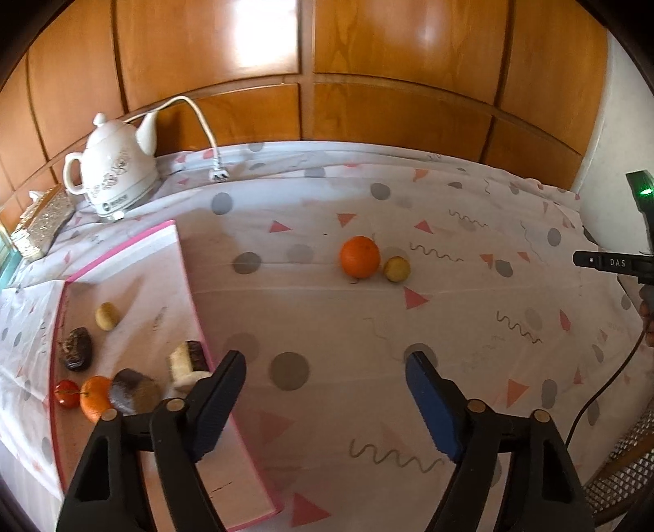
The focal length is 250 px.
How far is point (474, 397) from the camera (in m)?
0.161
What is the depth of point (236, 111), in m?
0.359
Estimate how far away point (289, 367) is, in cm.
17.8
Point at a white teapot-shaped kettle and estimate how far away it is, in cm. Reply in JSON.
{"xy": [130, 170], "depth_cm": 29.0}
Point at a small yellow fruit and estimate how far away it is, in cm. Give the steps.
Location: (396, 268)
Opposite edges: (387, 279), (406, 260)
Size in pixels = √((406 − 387)² + (279 − 260)²) = 27 px
Actual size ≈ 2.6 cm
Depth = focal length × actual size / size in pixels = 250 × 2.6 / 27 = 24.1 cm
